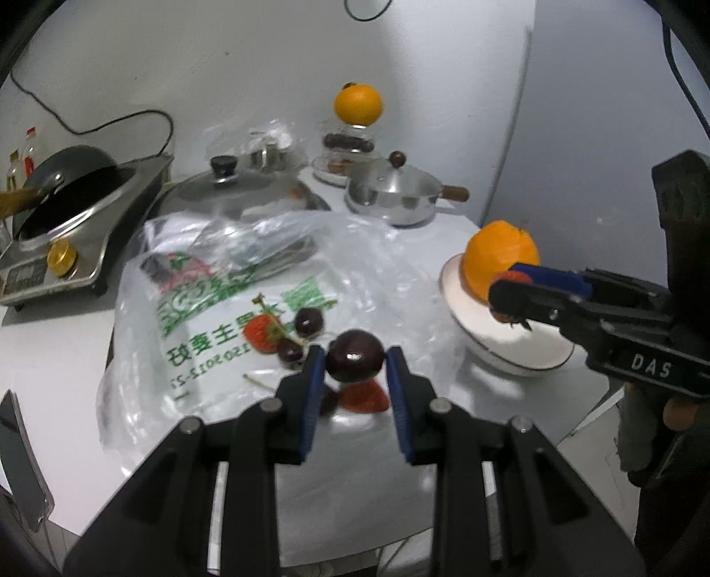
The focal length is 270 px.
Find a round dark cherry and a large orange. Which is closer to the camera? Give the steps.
Round dark cherry: pixel (356, 355), depth ≈ 12.0 cm
Large orange: pixel (499, 245), depth ≈ 25.5 cm
Comparison: 12.0 < 25.5
Closer: round dark cherry
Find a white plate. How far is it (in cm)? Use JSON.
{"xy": [518, 351], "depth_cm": 24.8}
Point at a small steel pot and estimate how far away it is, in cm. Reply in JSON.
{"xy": [390, 191], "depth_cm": 38.2}
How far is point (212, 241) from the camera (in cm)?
23.6
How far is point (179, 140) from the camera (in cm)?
47.2
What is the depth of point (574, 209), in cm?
39.6
